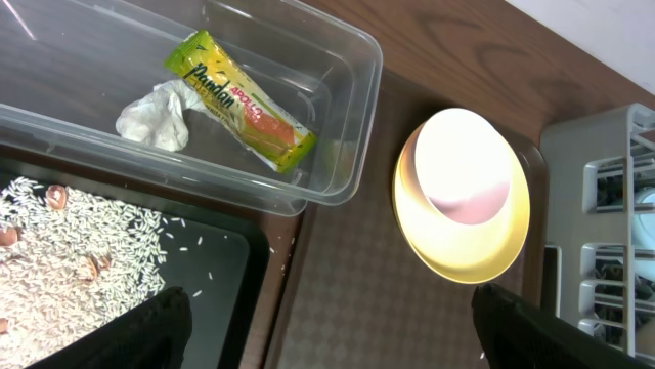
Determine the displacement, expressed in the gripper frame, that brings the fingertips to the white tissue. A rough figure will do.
left by 134 mm / up by 4 mm / forward by 170 mm
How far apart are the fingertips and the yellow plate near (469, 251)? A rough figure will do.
322 mm
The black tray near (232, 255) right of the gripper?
no
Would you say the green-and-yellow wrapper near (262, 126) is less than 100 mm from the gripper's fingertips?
no
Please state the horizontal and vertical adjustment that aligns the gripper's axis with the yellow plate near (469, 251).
right by 156 mm / down by 159 mm
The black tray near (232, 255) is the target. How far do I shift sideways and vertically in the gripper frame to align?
left by 84 mm / down by 109 mm
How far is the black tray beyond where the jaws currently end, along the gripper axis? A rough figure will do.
161 mm
